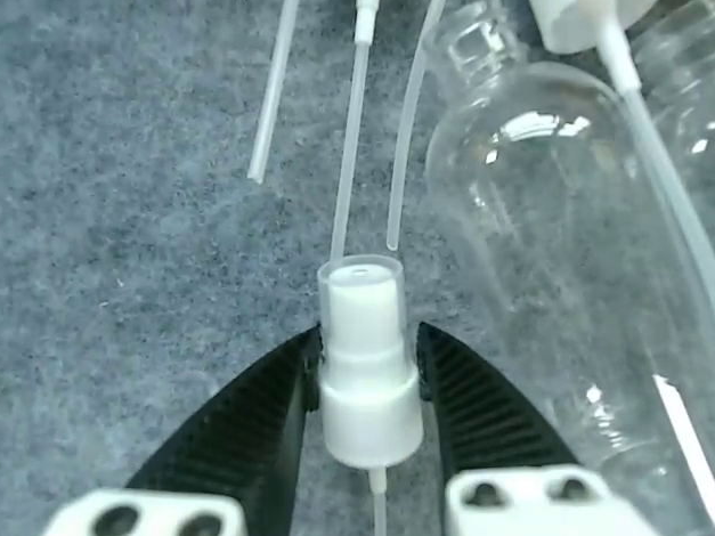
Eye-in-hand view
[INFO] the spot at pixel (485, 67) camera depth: 5 in.
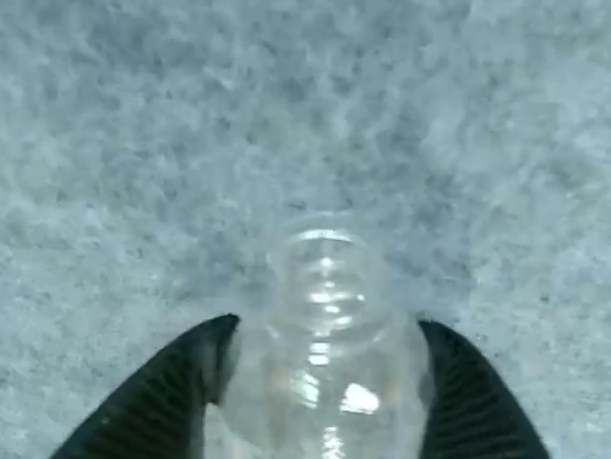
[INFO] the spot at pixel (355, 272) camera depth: 4 in.
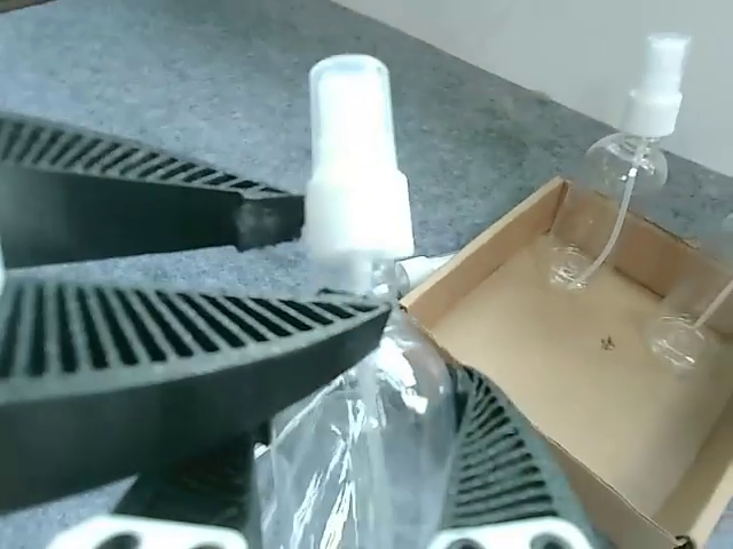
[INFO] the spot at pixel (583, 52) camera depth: 16 in.
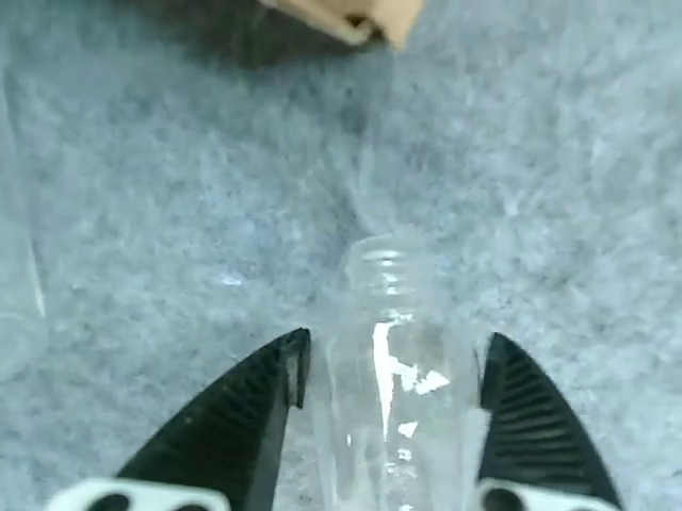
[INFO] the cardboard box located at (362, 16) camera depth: 3 in.
